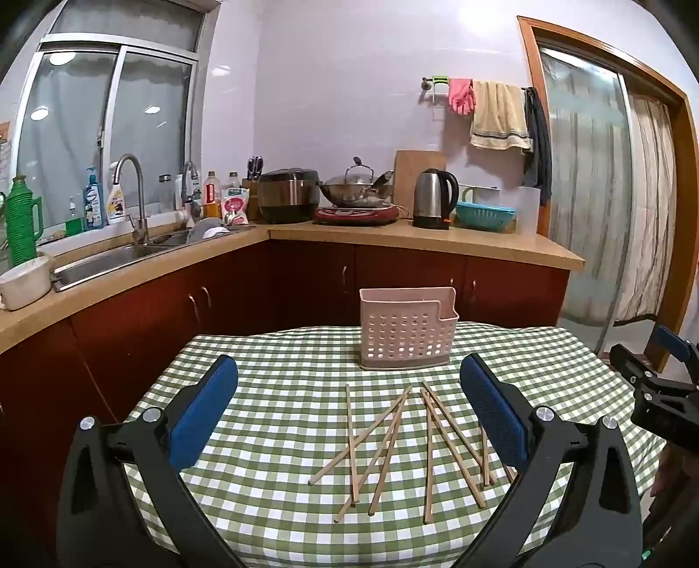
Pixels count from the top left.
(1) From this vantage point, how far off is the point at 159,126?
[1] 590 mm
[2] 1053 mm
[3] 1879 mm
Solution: 2
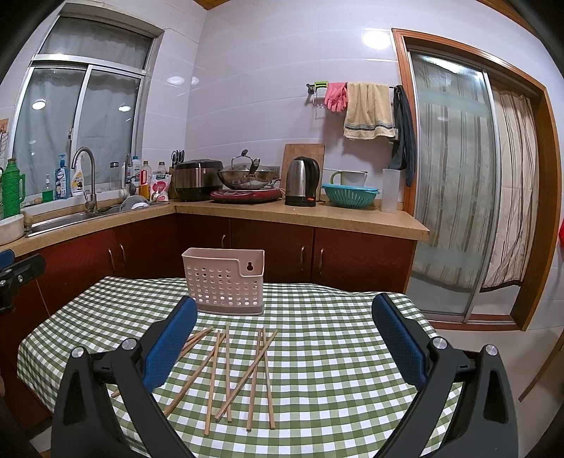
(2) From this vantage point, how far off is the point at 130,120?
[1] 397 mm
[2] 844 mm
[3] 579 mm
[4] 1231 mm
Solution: 4
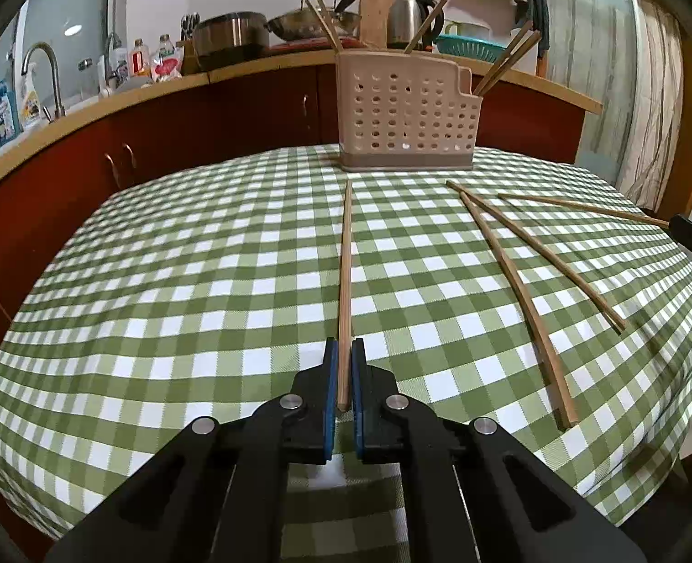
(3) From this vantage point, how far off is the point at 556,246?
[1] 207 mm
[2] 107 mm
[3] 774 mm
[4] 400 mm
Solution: 1
